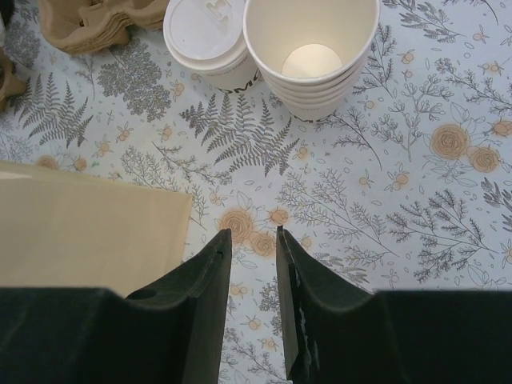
I want a half-size crop that includes the brown pulp cup carrier at (88, 36). Which half do I discard, left or right? right
Hit the brown pulp cup carrier at (88, 36) from its left side, as seen in the image: would it move toward the picture's middle? yes
